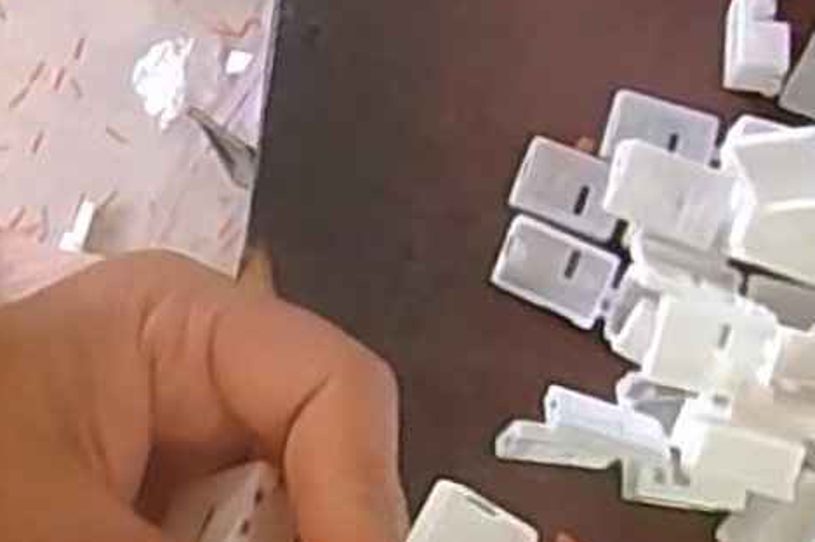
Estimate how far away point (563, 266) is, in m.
0.315
